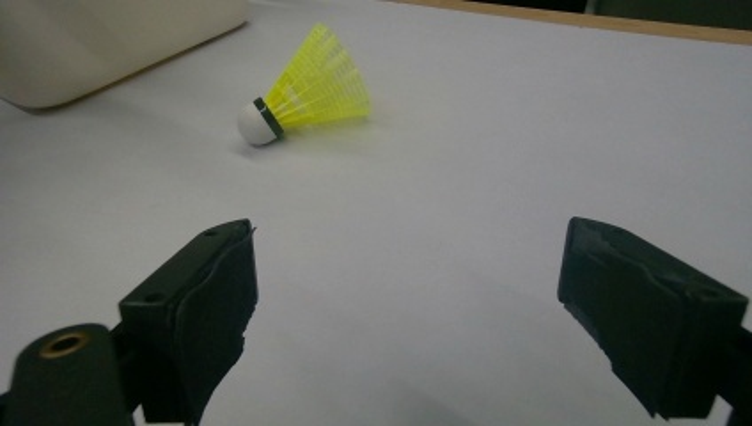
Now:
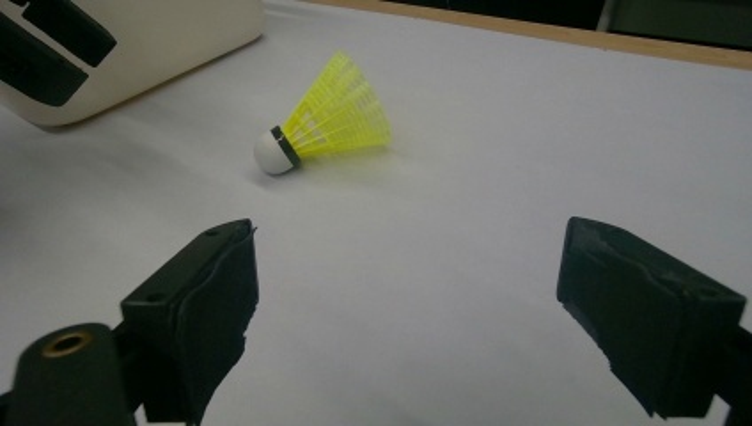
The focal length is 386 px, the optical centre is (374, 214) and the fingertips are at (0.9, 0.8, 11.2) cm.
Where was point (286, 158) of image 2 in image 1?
[269, 129]
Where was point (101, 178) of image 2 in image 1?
[90, 155]
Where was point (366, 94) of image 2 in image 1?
[344, 63]
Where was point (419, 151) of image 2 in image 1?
[399, 121]
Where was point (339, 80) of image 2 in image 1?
[318, 50]
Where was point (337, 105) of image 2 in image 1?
[317, 74]
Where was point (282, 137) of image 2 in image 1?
[265, 108]
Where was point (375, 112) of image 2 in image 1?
[353, 80]
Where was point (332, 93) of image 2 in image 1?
[312, 62]
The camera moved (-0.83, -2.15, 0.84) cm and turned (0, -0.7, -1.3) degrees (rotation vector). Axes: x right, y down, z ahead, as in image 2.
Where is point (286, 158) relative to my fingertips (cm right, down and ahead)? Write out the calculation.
Match in image 1: (269, 129)
Lens distortion: small
Corrected for the turn = (269, 129) rotated by (0, 0.7, 1.3) degrees = (276, 127)
Shift in y = 127 - 158 = -31 px
Pixels from centre = 127 - 214 = -87 px
Depth = (focal length * move down - pixels from centre * move ahead) / shift = (386 * (-2.15) - (-87) * 0.84) / (-31) = (-829.9 - (-73.08)) / (-31) = -756.82 / (-31) = 24.4 cm
Right of the camera = (x - centre x) * depth / focal length = (286 - 374) * 24.4 / 386 = -5.6 cm
Down from the camera = (y - centre y) * depth / focal length = (158 - 214) * 24.4 / 386 = -3.5 cm
From the fingertips = (right, down, depth) - fingertips = (-5.6, -3.5, 24.4) - (0.9, 0.8, 11.2) = (-6.5, -4.3, 13.2) cm
Between the fingers? no
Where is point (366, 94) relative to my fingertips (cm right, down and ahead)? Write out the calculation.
Match in image 1: (344, 63)
Lens distortion: small
Corrected for the turn = (344, 63) rotated by (0, 0.7, 1.3) degrees = (352, 63)
Shift in y = 63 - 94 = -31 px
Pixels from centre = 63 - 214 = -151 px
Depth = (focal length * move down - pixels from centre * move ahead) / shift = (386 * (-2.15) - (-151) * 0.84) / (-31) = (-829.9 - (-126.84)) / (-31) = -703.06 / (-31) = 22.7 cm
Right of the camera = (x - centre x) * depth / focal length = (366 - 374) * 22.7 / 386 = -0.5 cm
Down from the camera = (y - centre y) * depth / focal length = (94 - 214) * 22.7 / 386 = -7.1 cm
From the fingertips = (right, down, depth) - fingertips = (-0.5, -7.1, 22.7) - (0.9, 0.8, 11.2) = (-1.4, -7.9, 11.5) cm
Between the fingers? no
